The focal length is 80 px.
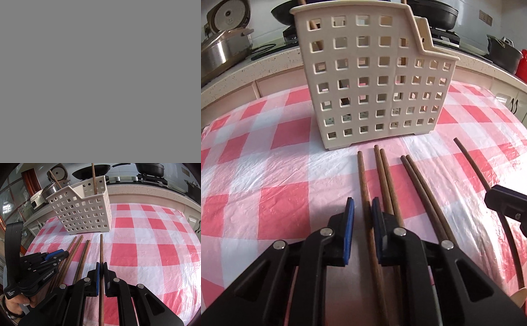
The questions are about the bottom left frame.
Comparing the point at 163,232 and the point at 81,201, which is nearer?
the point at 81,201

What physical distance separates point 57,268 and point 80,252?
89 mm

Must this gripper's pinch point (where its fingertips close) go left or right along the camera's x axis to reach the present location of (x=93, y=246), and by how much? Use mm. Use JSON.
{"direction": "left", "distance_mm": 20}

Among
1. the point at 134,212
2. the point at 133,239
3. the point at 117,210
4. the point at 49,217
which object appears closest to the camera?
the point at 133,239

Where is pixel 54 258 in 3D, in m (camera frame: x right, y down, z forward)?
(-0.089, 0.024, 0.128)

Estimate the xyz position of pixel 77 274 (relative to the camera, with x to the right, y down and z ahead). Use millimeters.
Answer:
(-49, 61, 151)

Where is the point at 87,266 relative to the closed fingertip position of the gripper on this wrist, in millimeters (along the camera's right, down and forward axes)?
(-30, 8, 32)

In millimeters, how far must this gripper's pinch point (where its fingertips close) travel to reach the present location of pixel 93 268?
33

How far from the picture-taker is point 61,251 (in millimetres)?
187

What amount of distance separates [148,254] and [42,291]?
282 millimetres

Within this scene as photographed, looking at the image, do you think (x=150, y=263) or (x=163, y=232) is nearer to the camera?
(x=150, y=263)

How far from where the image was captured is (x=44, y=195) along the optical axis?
1.579ft

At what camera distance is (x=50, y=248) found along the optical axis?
0.237 metres

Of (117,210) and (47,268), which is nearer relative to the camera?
(47,268)

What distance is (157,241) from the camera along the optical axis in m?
0.157

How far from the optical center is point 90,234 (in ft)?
0.741

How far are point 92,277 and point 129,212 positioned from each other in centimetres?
26.6

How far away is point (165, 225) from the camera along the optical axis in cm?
18.2

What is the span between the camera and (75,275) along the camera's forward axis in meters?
0.150

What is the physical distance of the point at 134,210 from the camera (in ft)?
0.869

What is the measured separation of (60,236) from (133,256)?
10.09 inches

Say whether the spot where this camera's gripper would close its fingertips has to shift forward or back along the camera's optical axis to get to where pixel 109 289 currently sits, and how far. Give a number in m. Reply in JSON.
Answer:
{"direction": "back", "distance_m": 0.064}

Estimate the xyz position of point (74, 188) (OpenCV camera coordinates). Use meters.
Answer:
(-0.065, -0.140, 0.143)

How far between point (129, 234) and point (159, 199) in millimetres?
283

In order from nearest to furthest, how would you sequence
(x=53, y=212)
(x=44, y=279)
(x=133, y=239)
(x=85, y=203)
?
1. (x=44, y=279)
2. (x=85, y=203)
3. (x=133, y=239)
4. (x=53, y=212)

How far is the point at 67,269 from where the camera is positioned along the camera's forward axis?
16.7 cm

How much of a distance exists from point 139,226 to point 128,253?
0.326 ft
